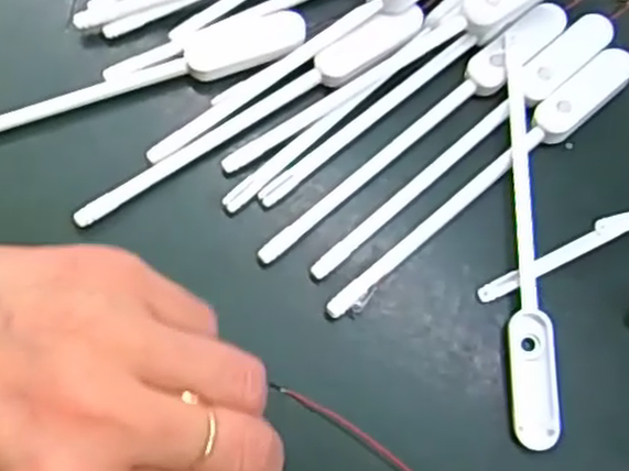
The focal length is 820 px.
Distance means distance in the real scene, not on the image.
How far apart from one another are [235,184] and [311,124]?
35mm

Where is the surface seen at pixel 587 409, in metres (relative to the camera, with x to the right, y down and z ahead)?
(0.094, 0.060, 0.282)

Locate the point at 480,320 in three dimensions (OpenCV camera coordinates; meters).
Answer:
(0.058, 0.030, 0.284)

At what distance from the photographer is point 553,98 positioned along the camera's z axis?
0.298 metres

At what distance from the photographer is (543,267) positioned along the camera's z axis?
284 mm

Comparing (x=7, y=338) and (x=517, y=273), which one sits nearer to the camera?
(x=7, y=338)

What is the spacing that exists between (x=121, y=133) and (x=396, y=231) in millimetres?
106

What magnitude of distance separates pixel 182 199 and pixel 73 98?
0.055 meters

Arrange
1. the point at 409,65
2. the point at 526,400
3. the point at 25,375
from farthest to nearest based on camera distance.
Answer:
the point at 409,65, the point at 526,400, the point at 25,375

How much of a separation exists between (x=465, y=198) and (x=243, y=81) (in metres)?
0.091

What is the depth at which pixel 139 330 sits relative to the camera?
207mm

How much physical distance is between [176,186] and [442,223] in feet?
0.311

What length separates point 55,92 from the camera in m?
0.293

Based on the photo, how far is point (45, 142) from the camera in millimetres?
294

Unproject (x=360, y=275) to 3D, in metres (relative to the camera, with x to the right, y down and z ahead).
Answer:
(0.016, 0.014, 0.279)

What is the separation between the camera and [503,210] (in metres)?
0.293

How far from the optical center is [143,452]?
0.653ft

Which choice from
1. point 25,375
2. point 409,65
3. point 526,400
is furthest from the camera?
point 409,65

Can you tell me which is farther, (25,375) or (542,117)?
(542,117)

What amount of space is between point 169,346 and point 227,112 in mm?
112

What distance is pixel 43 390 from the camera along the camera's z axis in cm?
19.2

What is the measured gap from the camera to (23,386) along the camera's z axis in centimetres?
19.3

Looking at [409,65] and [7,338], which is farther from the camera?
[409,65]
